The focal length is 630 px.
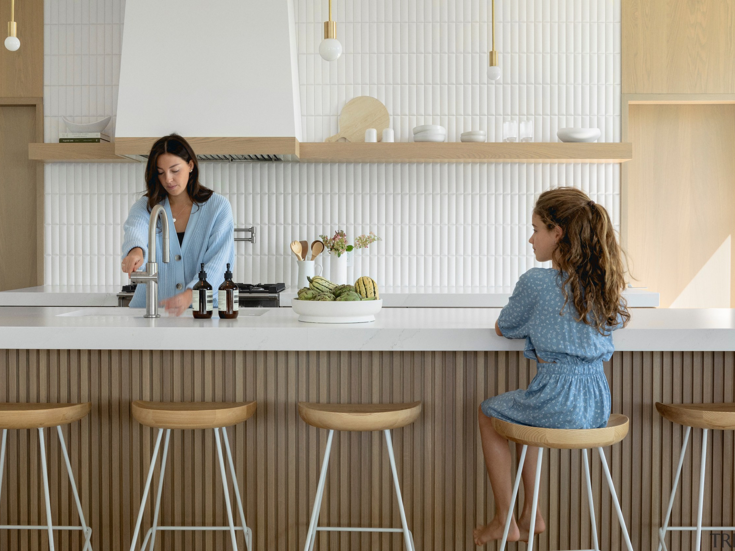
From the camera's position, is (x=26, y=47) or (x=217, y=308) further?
(x=26, y=47)

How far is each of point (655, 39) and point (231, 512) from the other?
11.8ft

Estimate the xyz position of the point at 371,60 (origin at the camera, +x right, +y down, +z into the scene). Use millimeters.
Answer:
(27, -1329, 3880)

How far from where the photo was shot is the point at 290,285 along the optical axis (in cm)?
393

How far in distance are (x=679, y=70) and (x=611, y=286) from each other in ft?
9.14

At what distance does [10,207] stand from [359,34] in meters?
2.46

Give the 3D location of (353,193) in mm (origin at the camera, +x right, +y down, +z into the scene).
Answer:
(-90, -511, 3925)

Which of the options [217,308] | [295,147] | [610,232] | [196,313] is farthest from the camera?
[295,147]

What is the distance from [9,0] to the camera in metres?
3.79

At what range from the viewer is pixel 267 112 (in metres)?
3.38

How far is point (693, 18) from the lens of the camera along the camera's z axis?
3774mm

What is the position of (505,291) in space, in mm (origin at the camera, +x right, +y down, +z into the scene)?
(799, 92, 3633)

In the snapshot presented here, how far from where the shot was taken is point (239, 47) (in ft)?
11.1

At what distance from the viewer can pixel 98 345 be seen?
175 cm

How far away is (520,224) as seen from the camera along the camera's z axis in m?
3.95

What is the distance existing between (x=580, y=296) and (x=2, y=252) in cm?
373

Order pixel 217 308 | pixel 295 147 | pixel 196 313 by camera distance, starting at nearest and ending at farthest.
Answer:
pixel 196 313, pixel 217 308, pixel 295 147

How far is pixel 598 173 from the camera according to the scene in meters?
3.90

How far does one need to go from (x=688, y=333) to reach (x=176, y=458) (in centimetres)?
154

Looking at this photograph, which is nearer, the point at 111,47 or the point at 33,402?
the point at 33,402

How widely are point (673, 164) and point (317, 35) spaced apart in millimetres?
2352

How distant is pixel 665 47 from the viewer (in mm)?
3793
